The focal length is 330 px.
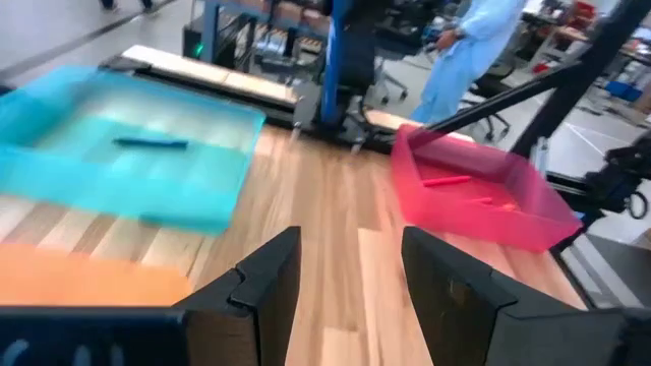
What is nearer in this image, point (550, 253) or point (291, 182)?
point (291, 182)

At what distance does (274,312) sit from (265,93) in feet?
2.08

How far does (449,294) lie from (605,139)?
16.933 feet

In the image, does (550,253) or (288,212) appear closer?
(288,212)

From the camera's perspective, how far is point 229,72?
0.69 meters

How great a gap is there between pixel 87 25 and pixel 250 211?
10.411ft

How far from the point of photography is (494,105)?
53.7 cm

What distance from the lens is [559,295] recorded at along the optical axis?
0.43 meters

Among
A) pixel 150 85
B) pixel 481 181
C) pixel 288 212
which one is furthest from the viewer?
pixel 481 181

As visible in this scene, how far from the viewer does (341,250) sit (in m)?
0.39

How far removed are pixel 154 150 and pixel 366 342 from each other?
34.5 cm

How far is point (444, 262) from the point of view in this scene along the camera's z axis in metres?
0.08

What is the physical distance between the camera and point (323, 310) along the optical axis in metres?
0.32

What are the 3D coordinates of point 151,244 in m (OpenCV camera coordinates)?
(-0.174, 0.058, 0.323)

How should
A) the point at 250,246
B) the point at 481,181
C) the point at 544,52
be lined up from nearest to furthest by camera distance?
the point at 250,246 < the point at 481,181 < the point at 544,52

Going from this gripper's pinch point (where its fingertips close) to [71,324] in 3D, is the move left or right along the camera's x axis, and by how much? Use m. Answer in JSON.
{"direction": "left", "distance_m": 0.037}

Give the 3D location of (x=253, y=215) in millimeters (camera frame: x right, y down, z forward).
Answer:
(-88, 34, 393)

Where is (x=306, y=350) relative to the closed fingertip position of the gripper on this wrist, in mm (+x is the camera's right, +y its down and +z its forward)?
(-29, 124, 177)

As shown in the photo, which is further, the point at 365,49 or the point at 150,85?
the point at 365,49

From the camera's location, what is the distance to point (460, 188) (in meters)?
0.57

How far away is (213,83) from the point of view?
22.97 inches

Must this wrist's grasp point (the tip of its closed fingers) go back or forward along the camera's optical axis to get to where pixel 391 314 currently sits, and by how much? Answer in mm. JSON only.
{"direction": "forward", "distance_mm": 228}

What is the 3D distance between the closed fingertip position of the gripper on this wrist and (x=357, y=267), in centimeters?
27.6

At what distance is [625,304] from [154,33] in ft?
12.69

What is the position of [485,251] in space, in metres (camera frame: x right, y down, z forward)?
(0.222, 0.092, 0.460)

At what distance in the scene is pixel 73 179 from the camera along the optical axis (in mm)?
309

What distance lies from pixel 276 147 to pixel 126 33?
2.96 meters
